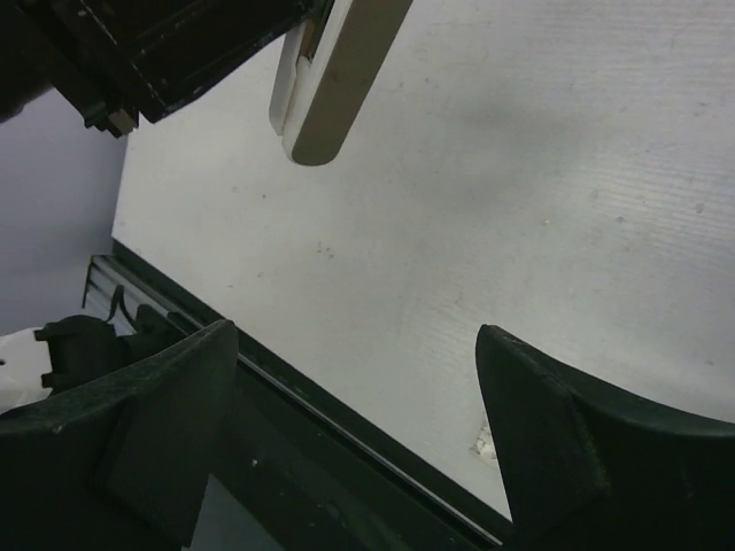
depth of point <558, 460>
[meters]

The estimated depth of point <558, 460> from the camera is 0.087 metres.

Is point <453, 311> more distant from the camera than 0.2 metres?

yes

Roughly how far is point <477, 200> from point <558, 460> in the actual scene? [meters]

In the real scene, point <477, 200> and point <558, 460> are separated by 0.250 metres, point to point.

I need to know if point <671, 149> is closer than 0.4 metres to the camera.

yes

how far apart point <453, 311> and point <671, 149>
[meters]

A straight line from point <453, 311> to point <671, 149> would be 0.164 metres long.

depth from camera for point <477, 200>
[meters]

Along the camera's viewing axis, point <477, 200> is 0.317 metres out.

